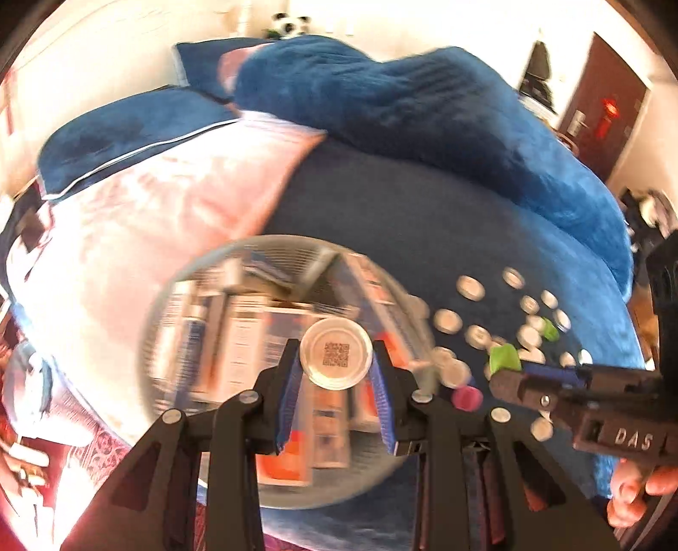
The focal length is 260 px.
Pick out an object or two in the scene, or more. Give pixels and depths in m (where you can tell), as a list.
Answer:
- QR code (336, 354): 0.113 m
- round clear bowl (185, 321)
- bed (382, 219): 0.461 m
- pink pillow (231, 67): 0.571 m

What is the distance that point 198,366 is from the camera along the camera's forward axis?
0.175 m

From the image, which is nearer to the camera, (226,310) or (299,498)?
(299,498)

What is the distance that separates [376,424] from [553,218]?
2.740ft

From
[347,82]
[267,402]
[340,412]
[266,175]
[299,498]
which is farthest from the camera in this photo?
[347,82]

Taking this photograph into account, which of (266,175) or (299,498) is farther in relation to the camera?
(266,175)

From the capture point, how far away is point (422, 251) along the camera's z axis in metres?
0.422

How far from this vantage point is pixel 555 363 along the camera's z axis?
0.300 metres

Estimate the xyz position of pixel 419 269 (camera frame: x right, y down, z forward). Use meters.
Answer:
(0.124, -0.010, 0.390)

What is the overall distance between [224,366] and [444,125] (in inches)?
27.19

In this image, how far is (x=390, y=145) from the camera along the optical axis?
2.076ft

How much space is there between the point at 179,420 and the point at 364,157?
686 mm

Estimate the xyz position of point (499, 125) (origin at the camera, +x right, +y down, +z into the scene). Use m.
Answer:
(0.440, -0.415, 0.532)

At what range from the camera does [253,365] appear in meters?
0.186

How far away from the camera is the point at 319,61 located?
0.580 metres

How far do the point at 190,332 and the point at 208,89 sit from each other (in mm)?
939

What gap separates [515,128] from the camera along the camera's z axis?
1.763 feet

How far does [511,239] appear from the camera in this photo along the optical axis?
1.681 ft
